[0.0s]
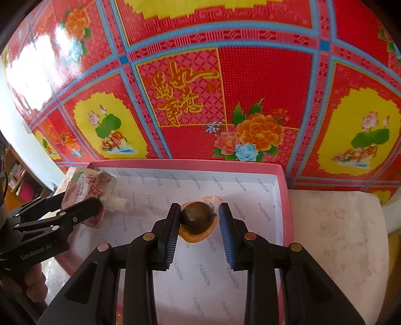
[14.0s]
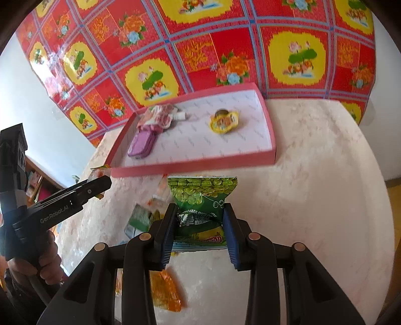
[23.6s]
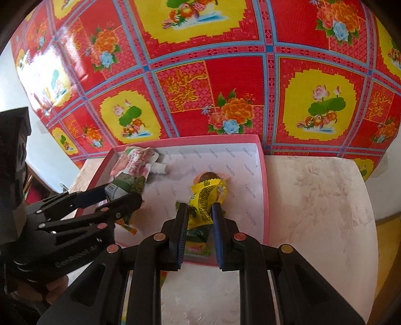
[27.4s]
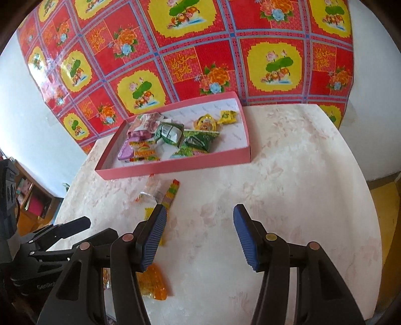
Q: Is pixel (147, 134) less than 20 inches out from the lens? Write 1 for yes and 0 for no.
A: 1
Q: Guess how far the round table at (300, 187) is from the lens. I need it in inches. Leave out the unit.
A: 6
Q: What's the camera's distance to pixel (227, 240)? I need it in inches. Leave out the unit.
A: 6
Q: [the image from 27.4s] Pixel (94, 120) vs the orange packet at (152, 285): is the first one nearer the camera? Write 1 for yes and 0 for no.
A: 0
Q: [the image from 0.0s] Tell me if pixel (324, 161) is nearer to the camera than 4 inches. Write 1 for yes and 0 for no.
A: 0
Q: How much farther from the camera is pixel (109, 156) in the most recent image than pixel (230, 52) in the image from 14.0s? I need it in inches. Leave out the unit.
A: 3
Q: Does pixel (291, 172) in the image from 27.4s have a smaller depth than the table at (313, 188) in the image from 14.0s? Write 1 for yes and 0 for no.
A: 0
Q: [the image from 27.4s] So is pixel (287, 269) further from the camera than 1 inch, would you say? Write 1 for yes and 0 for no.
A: 1
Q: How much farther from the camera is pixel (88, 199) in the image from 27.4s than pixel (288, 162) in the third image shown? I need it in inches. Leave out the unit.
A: 2
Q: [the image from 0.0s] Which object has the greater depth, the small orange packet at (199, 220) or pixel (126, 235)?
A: pixel (126, 235)
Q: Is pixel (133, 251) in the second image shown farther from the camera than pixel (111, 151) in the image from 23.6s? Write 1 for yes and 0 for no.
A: 0
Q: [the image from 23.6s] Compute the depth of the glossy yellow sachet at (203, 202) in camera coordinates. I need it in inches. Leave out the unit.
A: 5
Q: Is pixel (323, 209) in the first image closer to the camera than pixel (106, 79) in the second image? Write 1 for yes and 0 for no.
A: 1
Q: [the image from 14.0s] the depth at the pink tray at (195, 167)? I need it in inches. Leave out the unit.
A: 8
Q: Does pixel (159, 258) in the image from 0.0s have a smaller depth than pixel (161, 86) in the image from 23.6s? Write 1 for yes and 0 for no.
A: 1
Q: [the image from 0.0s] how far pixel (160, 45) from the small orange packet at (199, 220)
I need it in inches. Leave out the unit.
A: 5
